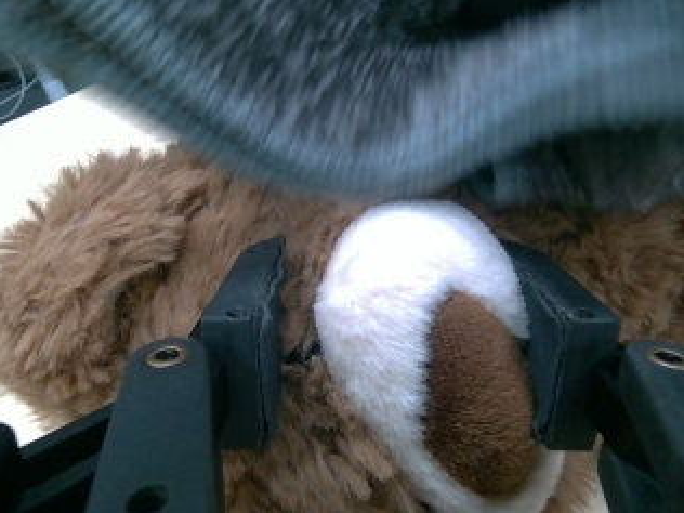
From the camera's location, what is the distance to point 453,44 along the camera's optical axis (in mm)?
102

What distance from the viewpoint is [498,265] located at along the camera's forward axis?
0.273 ft

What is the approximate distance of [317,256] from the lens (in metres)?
0.094

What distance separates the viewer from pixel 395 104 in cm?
10.4

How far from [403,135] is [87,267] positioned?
6.9cm

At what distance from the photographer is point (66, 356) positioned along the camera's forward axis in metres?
0.086

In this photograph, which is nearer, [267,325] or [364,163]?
[267,325]

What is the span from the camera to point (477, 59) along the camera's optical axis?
0.322ft

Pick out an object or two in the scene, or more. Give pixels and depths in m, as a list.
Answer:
- brown nose [477, 395]: 0.074 m
- teddy bear [109, 278]: 0.089 m
- grey knitted cloth [369, 94]: 0.103 m

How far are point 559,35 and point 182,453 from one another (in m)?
0.093

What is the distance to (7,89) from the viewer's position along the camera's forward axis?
175.1cm

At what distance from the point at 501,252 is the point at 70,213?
0.269 ft

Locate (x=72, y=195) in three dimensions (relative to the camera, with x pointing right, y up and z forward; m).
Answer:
(-0.052, 0.012, 0.092)

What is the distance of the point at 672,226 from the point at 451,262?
68mm

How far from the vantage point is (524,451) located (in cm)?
7.3

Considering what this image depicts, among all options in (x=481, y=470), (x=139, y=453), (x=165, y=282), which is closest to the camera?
(x=139, y=453)

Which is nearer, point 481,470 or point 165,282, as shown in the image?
point 481,470

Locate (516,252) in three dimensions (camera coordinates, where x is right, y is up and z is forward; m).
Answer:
(0.035, 0.001, 0.094)
